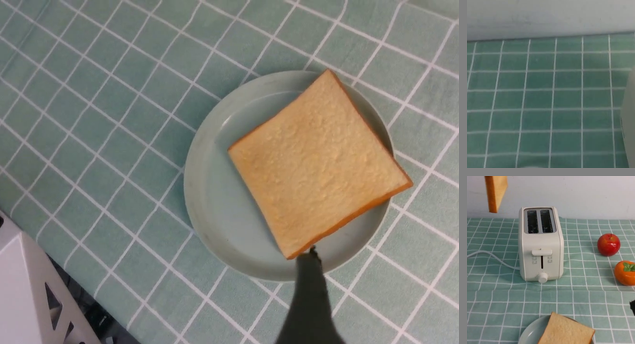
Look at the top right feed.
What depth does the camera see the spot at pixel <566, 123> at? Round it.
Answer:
About 53 centimeters.
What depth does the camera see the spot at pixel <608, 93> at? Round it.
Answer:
About 56 centimeters.
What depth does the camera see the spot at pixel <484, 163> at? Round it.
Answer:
About 50 centimeters.
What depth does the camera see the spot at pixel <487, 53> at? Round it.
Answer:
About 61 centimeters.
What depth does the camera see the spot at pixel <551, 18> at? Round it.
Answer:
About 61 centimeters.
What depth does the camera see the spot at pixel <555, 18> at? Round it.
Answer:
About 61 centimeters.
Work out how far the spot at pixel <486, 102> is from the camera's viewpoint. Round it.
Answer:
About 56 centimeters.
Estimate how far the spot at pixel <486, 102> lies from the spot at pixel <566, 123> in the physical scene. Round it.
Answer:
13 centimeters
